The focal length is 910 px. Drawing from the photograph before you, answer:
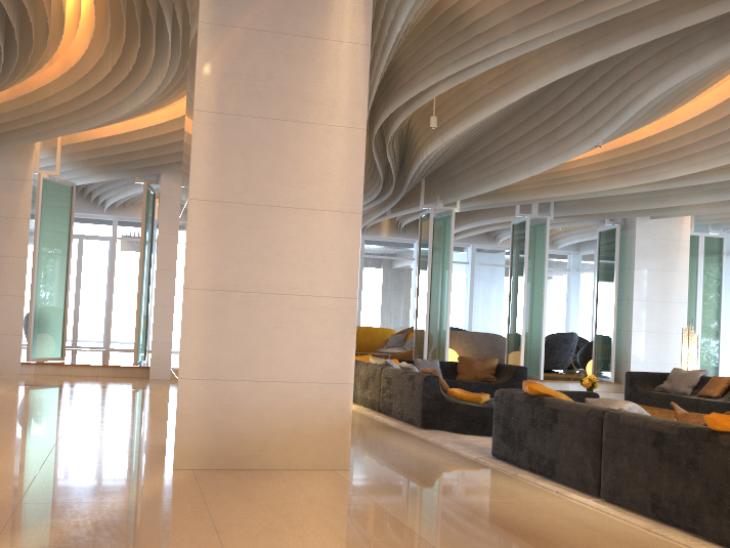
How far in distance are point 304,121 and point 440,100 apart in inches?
191

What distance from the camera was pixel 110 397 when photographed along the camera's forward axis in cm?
1164

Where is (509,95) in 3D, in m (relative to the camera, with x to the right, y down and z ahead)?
(1.54, -1.90, 9.70)

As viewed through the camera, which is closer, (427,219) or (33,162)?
(33,162)

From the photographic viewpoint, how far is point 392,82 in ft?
33.0

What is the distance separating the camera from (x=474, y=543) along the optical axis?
14.5ft

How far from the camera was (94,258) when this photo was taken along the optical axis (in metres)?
22.8

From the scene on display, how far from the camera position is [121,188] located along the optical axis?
18.7m

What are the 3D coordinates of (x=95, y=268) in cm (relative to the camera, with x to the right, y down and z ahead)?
(-668, -12, 2282)

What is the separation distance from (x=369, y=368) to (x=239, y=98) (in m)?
5.74

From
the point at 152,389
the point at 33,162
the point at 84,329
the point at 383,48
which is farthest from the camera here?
the point at 84,329

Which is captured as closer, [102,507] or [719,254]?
[102,507]

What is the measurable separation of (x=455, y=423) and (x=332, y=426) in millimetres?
2887

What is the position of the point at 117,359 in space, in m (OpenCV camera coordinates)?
(-4.92, 1.69, 18.19)

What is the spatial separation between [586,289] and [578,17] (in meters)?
19.0

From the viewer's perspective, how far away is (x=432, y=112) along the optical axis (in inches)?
465

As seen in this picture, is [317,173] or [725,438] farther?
[317,173]

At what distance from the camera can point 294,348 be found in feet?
21.4

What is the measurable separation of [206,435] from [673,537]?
3197 millimetres

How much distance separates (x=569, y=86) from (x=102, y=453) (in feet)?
22.5

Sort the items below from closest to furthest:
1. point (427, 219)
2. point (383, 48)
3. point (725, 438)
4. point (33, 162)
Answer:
point (725, 438), point (383, 48), point (33, 162), point (427, 219)

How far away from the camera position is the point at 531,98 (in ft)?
38.7

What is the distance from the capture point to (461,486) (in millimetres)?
6100
